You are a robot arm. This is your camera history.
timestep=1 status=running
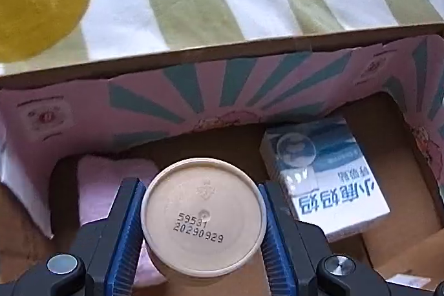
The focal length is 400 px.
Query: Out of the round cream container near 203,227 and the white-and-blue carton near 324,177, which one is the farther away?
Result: The white-and-blue carton, by depth.
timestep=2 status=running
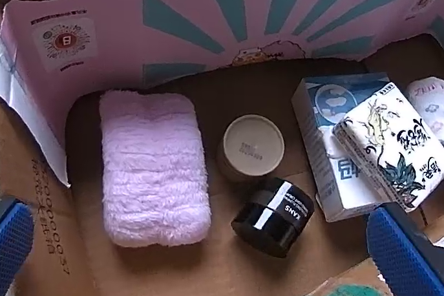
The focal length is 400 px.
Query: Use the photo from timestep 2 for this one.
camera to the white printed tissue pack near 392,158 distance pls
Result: It's roughly 0.188 meters from the lens.
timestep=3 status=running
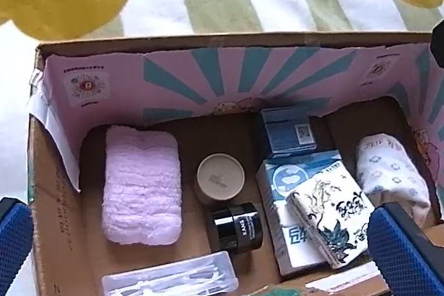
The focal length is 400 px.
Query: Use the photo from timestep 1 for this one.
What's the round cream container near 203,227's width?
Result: Close to 0.034 meters.
